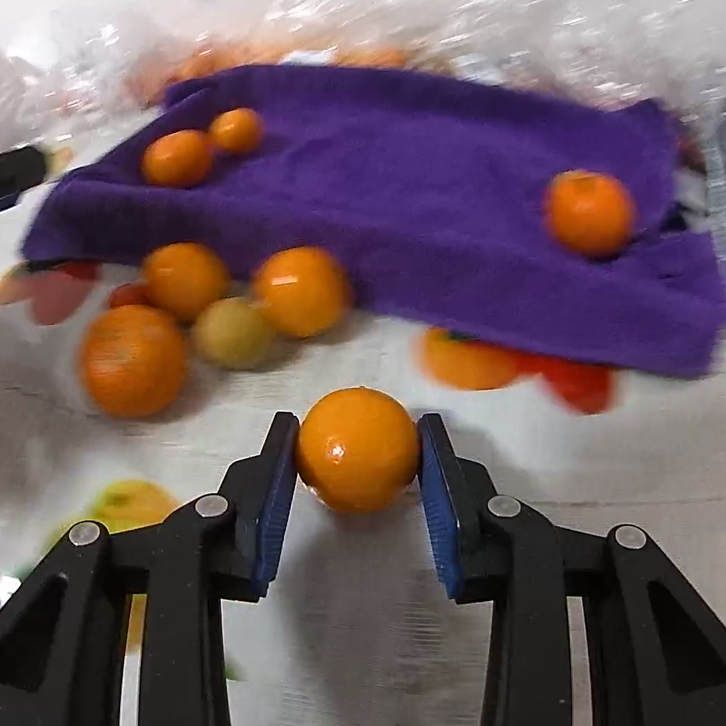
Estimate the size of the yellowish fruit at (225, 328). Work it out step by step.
True span ~ 2.8 cm
Edge pixels: (206, 309), (261, 363)
Span in the image = sqrt((261 - 206)**2 + (363 - 309)**2) = 77 px
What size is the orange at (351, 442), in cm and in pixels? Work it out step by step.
True span ~ 3.3 cm
Edge pixels: (313, 404), (402, 492)
Span in the image = sqrt((402 - 313)**2 + (492 - 404)**2) = 125 px
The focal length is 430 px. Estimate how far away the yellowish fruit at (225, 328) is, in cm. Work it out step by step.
Depth = focal length * true span / span in the image = 430 * 2.8 / 77 = 15.6 cm
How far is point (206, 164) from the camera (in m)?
0.23
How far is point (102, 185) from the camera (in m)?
0.18
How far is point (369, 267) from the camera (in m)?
0.16
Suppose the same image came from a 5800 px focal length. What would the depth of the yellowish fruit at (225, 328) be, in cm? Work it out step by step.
Depth = focal length * true span / span in the image = 5800 * 2.8 / 77 = 210.9 cm
